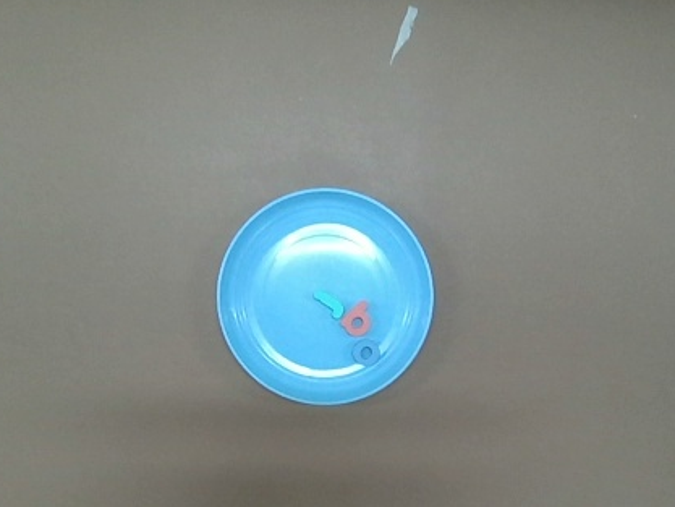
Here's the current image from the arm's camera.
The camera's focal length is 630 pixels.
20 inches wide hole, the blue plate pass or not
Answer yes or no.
yes
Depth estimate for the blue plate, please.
23.2 inches
